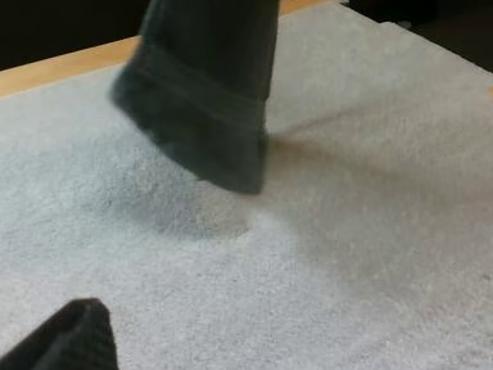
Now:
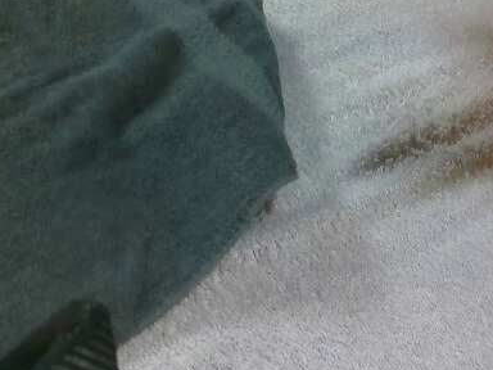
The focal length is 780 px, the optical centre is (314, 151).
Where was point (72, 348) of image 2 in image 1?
on the gripper
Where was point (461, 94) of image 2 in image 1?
out of view
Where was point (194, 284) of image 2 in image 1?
out of view
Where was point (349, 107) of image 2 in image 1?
[404, 330]
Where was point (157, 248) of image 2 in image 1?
out of view
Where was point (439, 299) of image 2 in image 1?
out of view
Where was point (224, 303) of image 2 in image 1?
out of view
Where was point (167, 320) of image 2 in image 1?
out of view
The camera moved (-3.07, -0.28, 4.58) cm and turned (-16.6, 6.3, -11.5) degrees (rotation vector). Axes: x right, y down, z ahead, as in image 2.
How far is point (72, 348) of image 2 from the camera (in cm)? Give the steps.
In image 1: it moves with the camera, so can't triangulate
Depth by eye ≈ 8.7 cm
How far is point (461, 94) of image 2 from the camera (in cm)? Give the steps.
In image 1: out of view, so can't triangulate
Depth by eye ≈ 53.6 cm
